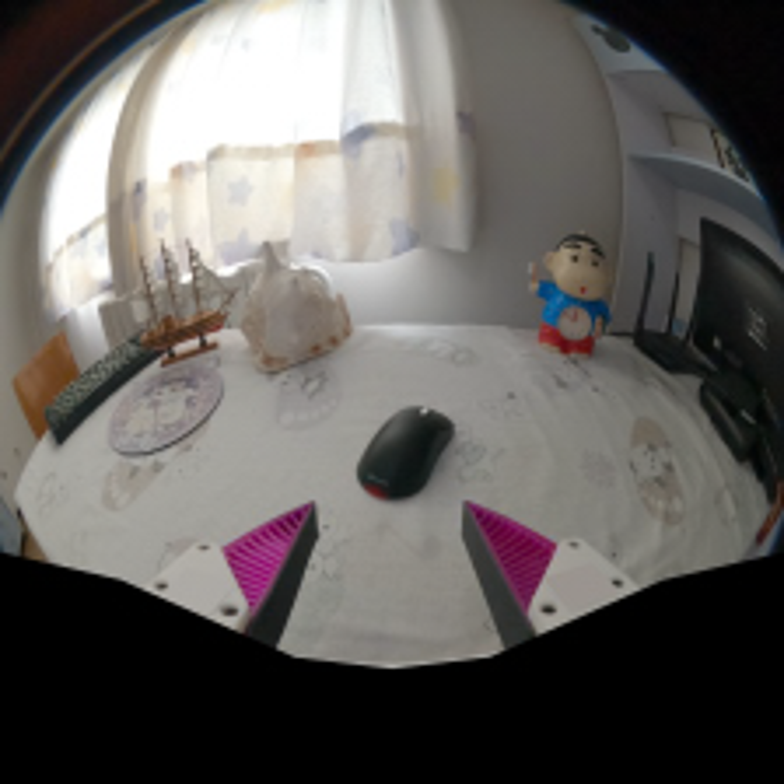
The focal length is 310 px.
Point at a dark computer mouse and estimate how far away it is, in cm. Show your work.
Position in the image: (400, 460)
Edge pixels: (376, 437), (432, 467)
Size in the image = √((432 - 376)² + (467 - 437)²) = 64 px
True size ≈ 6.0 cm
Distance = focal length · true size / size in the image = 310 · 6.0 / 64 = 29.1 cm
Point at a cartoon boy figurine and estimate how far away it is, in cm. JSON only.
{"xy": [575, 313], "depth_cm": 45.0}
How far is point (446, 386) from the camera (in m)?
0.419
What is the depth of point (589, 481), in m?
0.268
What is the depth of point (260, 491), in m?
0.267
